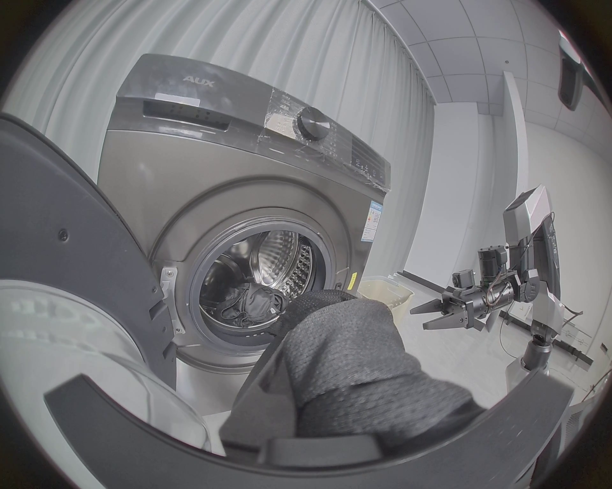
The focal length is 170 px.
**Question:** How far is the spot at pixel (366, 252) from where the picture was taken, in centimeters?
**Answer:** 46.0 centimeters

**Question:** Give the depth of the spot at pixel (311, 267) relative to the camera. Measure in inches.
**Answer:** 17.4 inches

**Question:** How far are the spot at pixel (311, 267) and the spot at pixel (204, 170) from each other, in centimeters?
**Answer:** 33.6 centimeters

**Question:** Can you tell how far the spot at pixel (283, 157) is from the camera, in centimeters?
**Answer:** 24.0 centimeters

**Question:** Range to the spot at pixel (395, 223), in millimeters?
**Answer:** 1686 millimeters

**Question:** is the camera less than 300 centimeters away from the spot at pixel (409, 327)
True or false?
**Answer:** True

